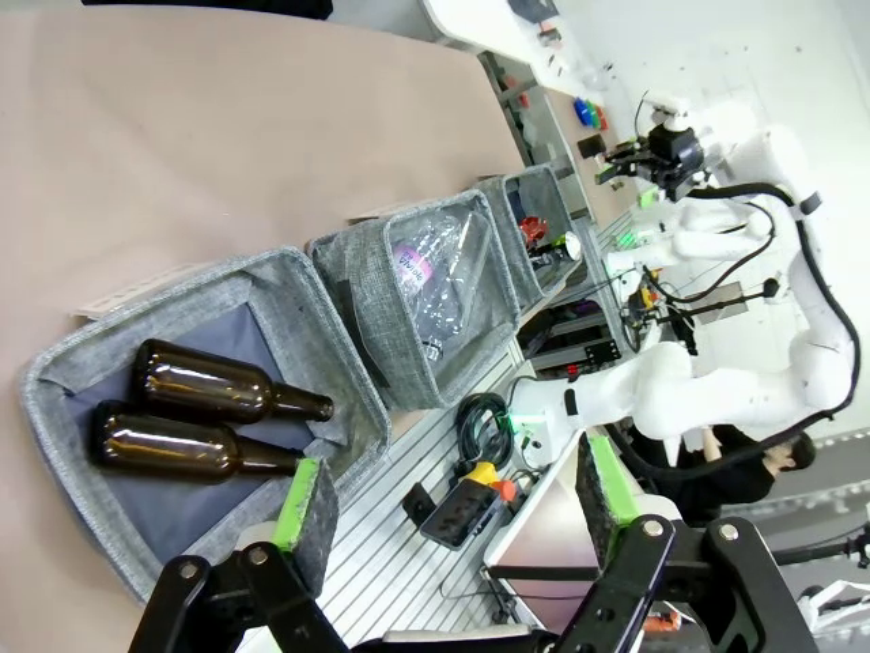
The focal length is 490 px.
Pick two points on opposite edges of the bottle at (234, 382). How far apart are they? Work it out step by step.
Real span ≈ 5.2 cm
Edges: (224, 421), (240, 361)
Span in the image = √((240 − 224)² + (421 − 361)²) = 62 px
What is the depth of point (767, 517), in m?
2.71
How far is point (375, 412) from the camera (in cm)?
47.7
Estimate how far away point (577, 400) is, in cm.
97.0
